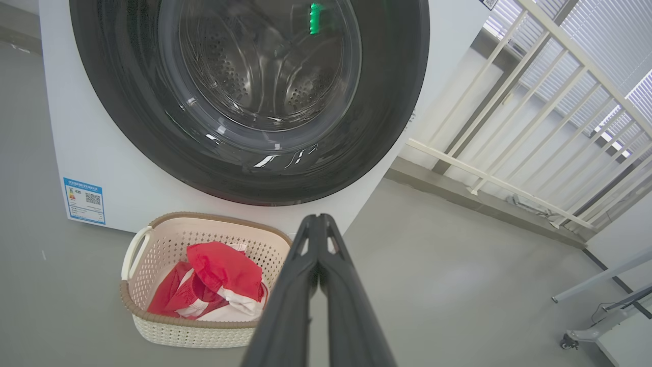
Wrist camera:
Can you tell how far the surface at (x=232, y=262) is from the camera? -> Maybe 45.6 cm.
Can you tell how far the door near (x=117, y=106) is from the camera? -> Maybe 35.2 cm.
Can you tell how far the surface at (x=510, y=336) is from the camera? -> Maybe 78.4 cm.
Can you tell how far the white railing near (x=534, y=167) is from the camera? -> Maybe 167.5 cm.
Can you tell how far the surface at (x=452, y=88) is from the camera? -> Maybe 134.8 cm.
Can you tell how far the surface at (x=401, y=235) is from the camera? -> Maybe 98.3 cm.
